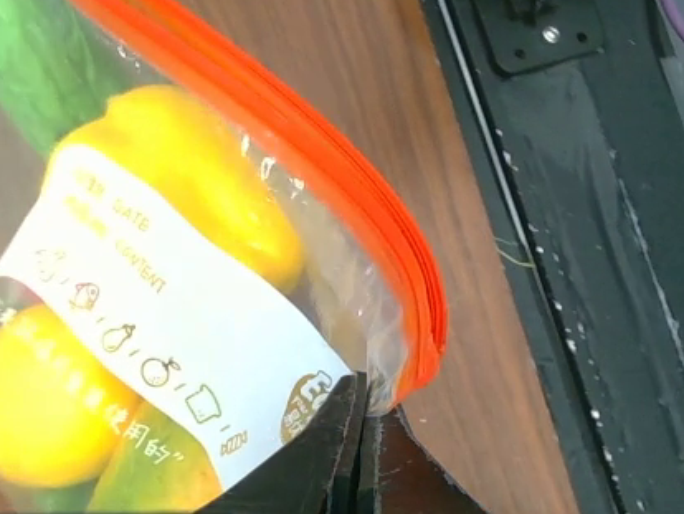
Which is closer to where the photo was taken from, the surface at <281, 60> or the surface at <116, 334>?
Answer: The surface at <116, 334>.
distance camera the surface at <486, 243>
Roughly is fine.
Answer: 37 centimetres.
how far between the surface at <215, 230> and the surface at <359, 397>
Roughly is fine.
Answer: 8 centimetres.
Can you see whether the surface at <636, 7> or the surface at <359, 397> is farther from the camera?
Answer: The surface at <636, 7>.
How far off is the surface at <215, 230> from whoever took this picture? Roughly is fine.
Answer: 19 centimetres.
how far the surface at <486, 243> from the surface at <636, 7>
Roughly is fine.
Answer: 18 centimetres.
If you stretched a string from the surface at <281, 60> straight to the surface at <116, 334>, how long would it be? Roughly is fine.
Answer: 23 centimetres.
